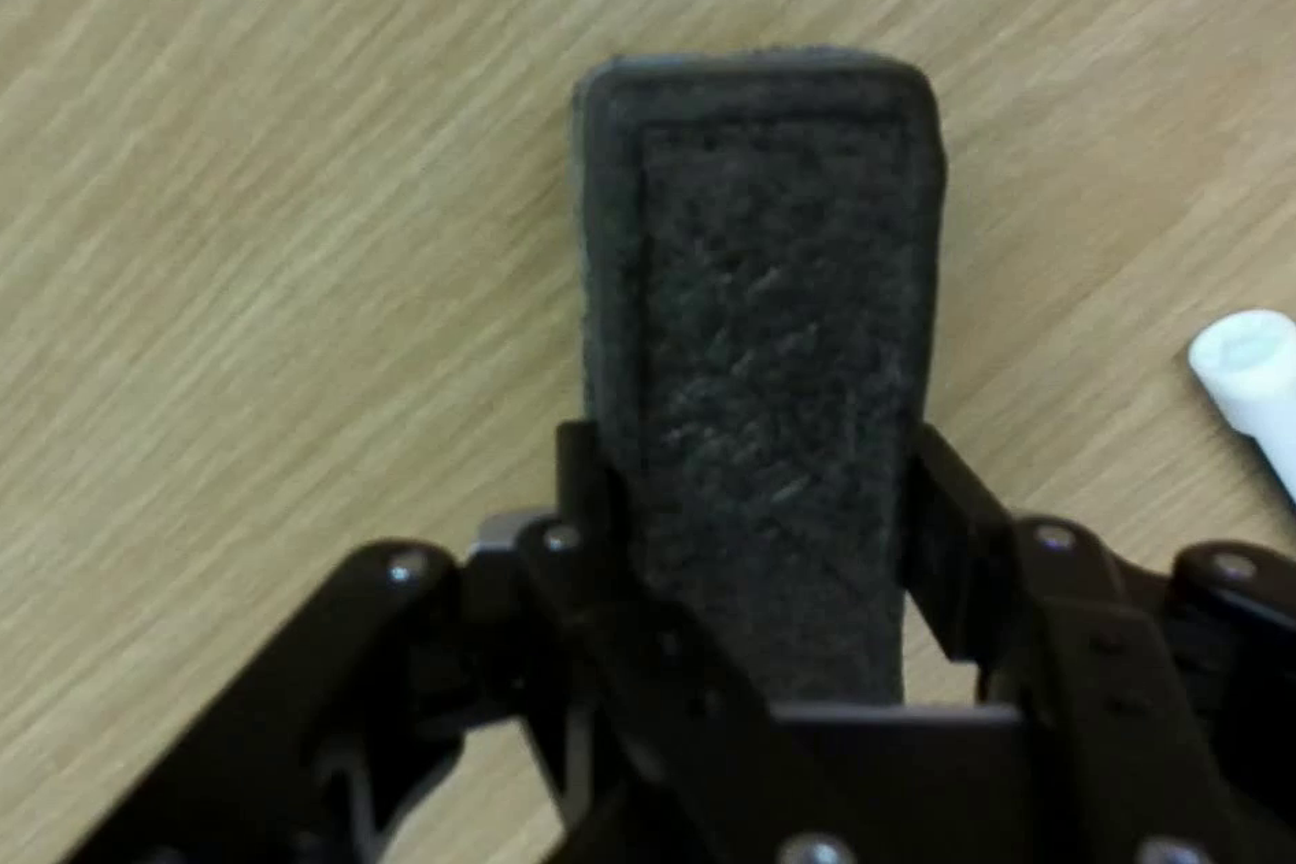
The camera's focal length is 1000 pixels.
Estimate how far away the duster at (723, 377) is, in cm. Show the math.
True size ≈ 5.0 cm
Endpoints: (585, 377), (928, 377)
Size in pixels = 928 − 585 = 343 px
Distance = focal length × true size / size in pixels = 1000 × 5.0 / 343 = 14.6 cm
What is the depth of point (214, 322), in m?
0.183
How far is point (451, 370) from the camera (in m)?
0.192
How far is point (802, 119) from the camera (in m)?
0.134
